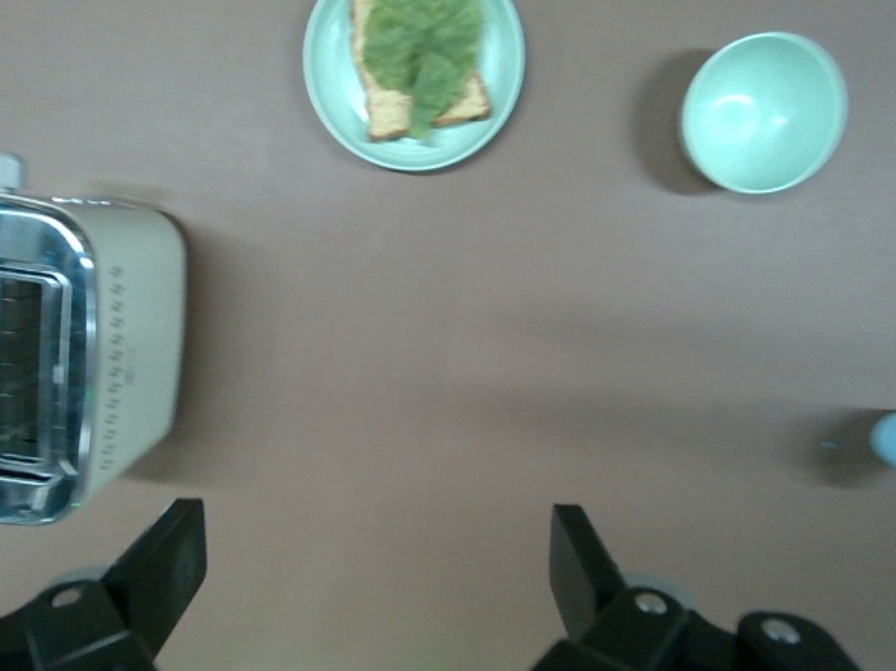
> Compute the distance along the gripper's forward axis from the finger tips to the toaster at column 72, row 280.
26.1 cm
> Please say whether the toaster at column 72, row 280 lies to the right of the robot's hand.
no
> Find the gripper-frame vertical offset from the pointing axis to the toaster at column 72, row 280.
up by 6.3 cm
